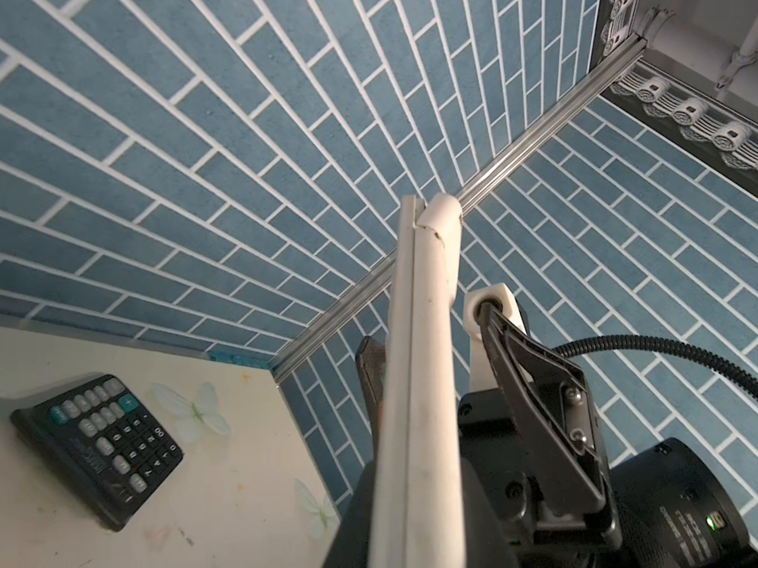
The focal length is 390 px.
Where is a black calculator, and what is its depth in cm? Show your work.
Pixel: (112, 452)
Opposite edges: (60, 394), (150, 494)
Apparent size = √((150 − 60)² + (494 − 394)²) = 135 px
Real size ≈ 11.9 cm
Distance from the camera = focal length × real size ÷ apparent size = 390 × 11.9 ÷ 135 = 34.4 cm
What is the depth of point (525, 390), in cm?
15.9
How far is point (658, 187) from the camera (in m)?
0.692
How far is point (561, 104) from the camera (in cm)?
78.2
